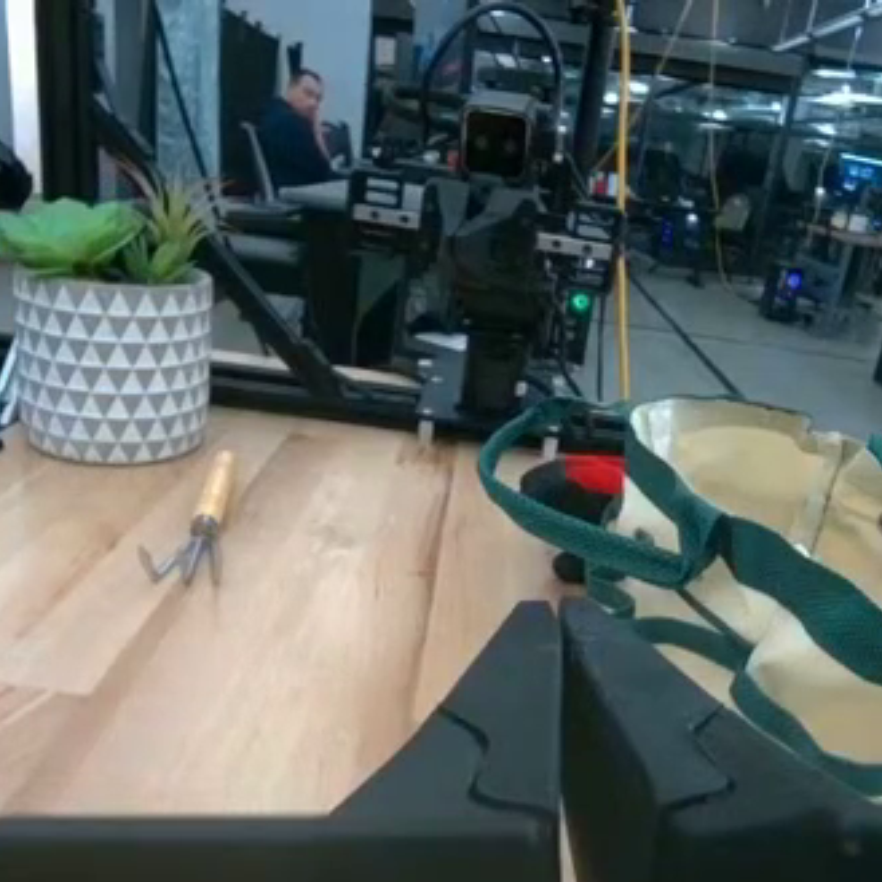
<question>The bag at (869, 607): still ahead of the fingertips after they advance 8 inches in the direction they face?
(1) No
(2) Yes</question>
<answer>1</answer>
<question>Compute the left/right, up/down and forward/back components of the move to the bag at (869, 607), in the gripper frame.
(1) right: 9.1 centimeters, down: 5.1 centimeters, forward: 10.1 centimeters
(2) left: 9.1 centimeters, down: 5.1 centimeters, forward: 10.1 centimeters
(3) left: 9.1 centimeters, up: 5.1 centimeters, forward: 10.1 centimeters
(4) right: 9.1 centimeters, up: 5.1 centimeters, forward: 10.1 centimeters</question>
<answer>1</answer>
